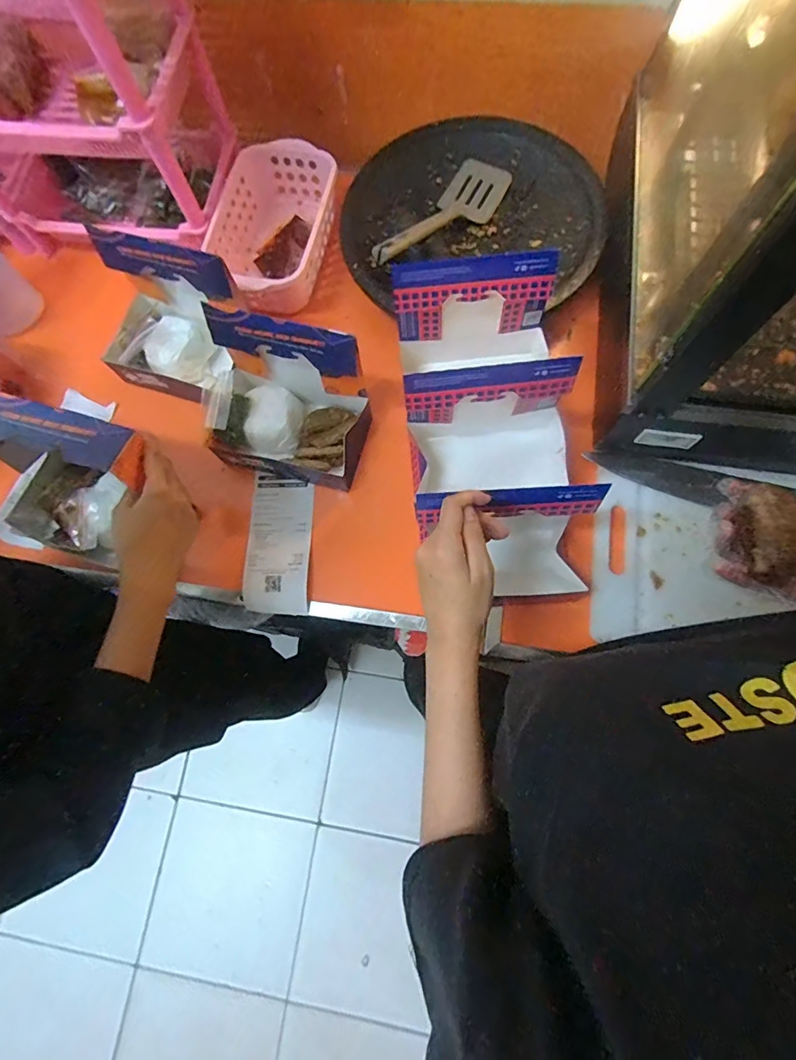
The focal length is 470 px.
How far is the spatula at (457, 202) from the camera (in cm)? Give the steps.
Opposite edges: (377, 267), (487, 163)
Physical span ~ 19.5 cm
Span in pixels = sqrt((487 - 377)**2 + (267 - 163)**2) = 151 px
Depth = focal length * physical span / span in pixels = 470 * 19.5 / 151 = 60.7 cm
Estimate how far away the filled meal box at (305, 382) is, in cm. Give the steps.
Opposite edges: (285, 321), (285, 479)
Physical span ~ 18.6 cm
Span in pixels = 479 - 321 = 158 px
Depth = focal length * physical span / span in pixels = 470 * 18.6 / 158 = 55.3 cm
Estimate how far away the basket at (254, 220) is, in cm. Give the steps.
Opposite edges: (303, 140), (247, 305)
Physical span ~ 24.9 cm
Span in pixels = sqrt((303 - 247)**2 + (305 - 140)**2) = 174 px
Depth = focal length * physical span / span in pixels = 470 * 24.9 / 174 = 67.3 cm
